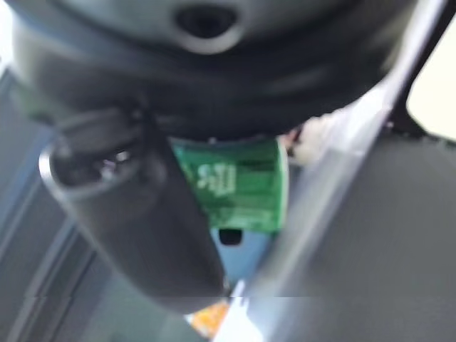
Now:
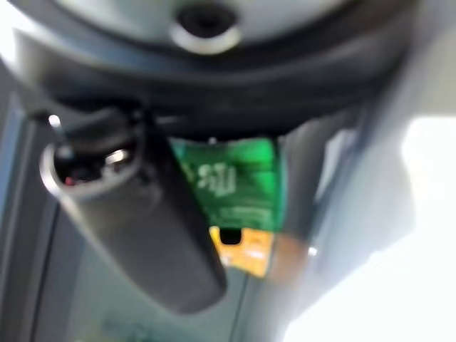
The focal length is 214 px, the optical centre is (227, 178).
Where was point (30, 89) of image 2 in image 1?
on the gripper
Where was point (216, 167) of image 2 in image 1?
moved
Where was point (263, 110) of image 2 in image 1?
on the gripper
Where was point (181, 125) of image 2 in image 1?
on the gripper
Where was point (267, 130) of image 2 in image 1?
on the gripper
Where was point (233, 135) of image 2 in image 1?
on the gripper
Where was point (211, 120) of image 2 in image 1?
on the gripper
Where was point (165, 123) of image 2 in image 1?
on the gripper
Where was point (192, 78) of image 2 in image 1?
on the gripper
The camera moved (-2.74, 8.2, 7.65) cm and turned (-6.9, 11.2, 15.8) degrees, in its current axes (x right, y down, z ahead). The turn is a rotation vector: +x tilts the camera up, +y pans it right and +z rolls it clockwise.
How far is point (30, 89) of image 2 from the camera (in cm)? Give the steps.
Same point in image 1: it moves with the camera, so can't triangulate
Depth ≈ 5.0 cm
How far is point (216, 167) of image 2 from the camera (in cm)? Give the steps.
Same point in image 1: it moved, so can't triangulate
Depth ≈ 8.0 cm
